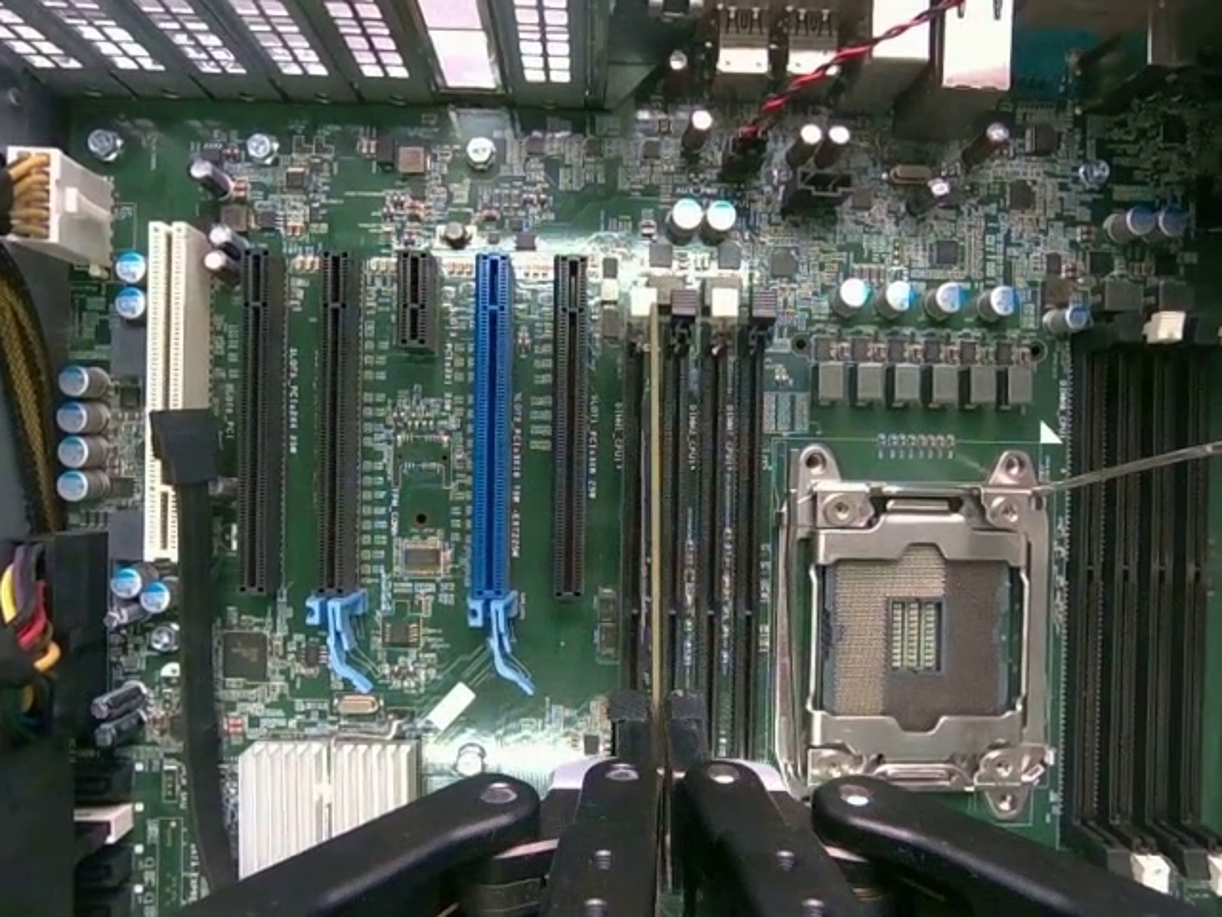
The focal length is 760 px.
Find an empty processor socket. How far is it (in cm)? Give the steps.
Position in the image: (921, 631)
Endpoints: (776, 625), (1047, 635)
Span in pixels = √((1047 − 776)² + (635 − 625)²) = 271 px
Physical span ≈ 7.6 cm
Distance = focal length × physical span ÷ span in pixels = 760 × 7.6 ÷ 271 = 21.3 cm
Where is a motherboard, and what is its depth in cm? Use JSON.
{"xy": [440, 232], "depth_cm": 20.4}
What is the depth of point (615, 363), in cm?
20.5
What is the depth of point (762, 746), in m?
0.205
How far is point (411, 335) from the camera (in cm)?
19.7
